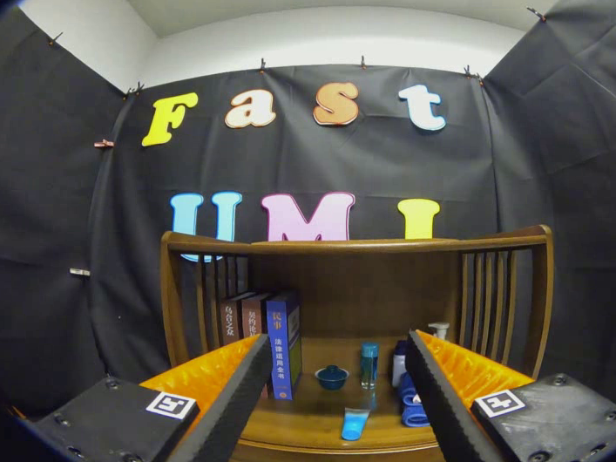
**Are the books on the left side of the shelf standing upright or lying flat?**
The books are standing upright.

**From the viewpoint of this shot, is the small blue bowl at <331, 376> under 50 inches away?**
Yes

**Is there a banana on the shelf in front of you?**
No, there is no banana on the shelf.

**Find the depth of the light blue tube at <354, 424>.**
15.3 inches

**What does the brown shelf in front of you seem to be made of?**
Wood

